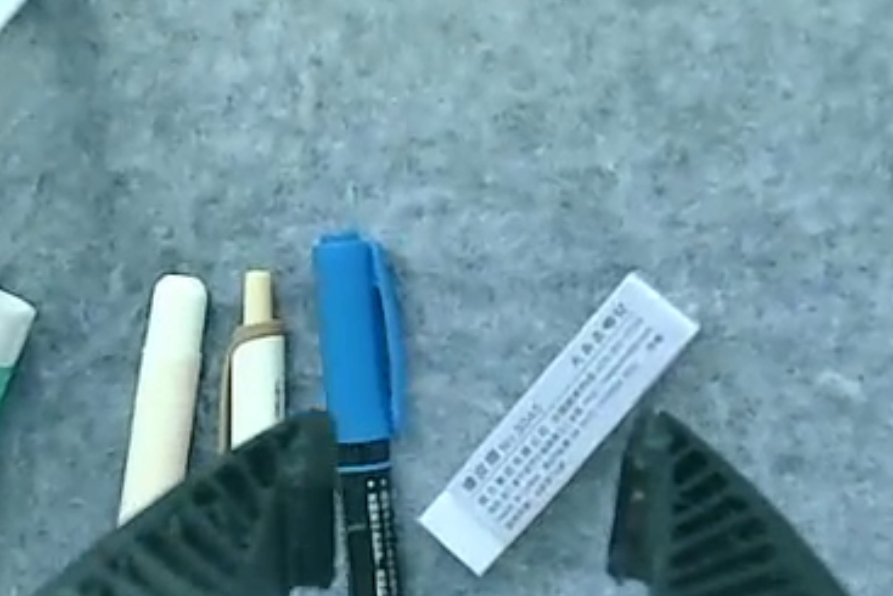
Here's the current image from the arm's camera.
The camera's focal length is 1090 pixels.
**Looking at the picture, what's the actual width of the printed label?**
About 1.5 cm

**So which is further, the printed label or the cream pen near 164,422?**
The cream pen

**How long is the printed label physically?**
About 5.9 cm

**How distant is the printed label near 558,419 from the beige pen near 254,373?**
About 6.2 cm

